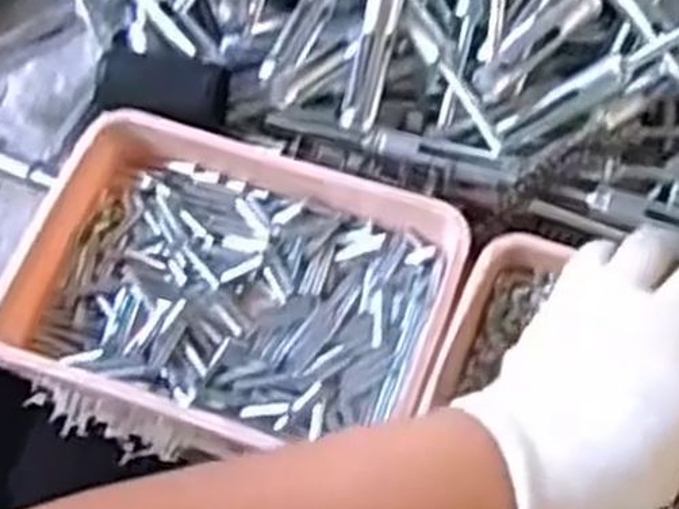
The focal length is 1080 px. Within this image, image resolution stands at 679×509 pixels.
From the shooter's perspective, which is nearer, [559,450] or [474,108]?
[559,450]

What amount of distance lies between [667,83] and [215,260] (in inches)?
9.63

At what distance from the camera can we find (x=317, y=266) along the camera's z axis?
53.5 cm

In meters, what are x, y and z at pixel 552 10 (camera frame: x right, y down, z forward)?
(0.107, -0.123, 0.540)

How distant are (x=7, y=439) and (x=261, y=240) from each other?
0.786 ft

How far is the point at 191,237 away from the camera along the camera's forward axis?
0.54m

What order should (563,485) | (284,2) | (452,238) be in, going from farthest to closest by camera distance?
1. (284,2)
2. (452,238)
3. (563,485)

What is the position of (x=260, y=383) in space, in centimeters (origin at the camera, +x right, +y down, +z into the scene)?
(-3.7, 6.1, 51.2)

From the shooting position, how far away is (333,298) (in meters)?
0.53

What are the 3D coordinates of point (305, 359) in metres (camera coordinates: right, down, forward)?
(-0.016, 0.050, 0.518)

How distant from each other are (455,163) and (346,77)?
0.07m

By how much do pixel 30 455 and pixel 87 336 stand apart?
176 millimetres

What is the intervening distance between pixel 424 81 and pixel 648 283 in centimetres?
18.9

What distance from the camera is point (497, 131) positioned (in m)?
0.54

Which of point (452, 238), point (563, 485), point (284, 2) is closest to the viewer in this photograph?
point (563, 485)

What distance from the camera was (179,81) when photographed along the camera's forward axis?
0.54 meters

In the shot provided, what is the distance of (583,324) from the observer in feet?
1.40

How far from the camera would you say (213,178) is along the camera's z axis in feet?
1.81

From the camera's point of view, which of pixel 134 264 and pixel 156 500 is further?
pixel 134 264

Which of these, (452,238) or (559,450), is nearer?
(559,450)

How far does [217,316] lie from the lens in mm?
527

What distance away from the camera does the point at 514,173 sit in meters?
0.53

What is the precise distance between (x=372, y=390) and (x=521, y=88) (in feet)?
0.56
